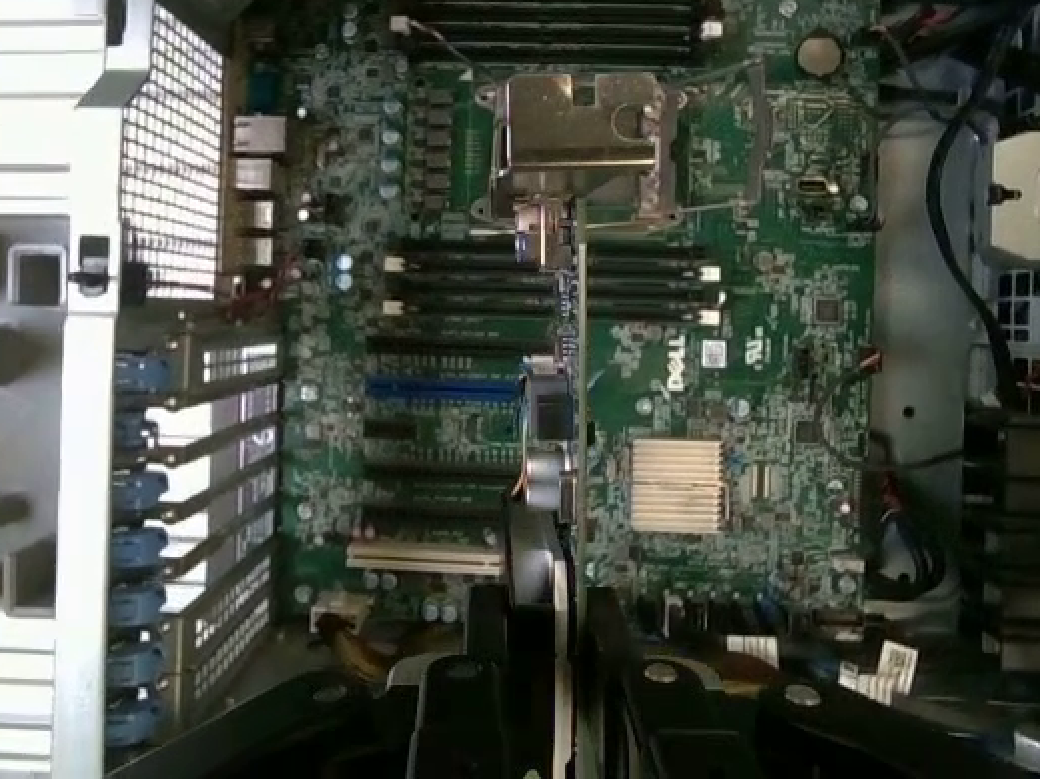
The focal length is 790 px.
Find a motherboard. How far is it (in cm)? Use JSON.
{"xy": [694, 293], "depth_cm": 37.7}
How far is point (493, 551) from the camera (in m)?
0.375
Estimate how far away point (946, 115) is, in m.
0.378
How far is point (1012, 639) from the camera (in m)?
0.303
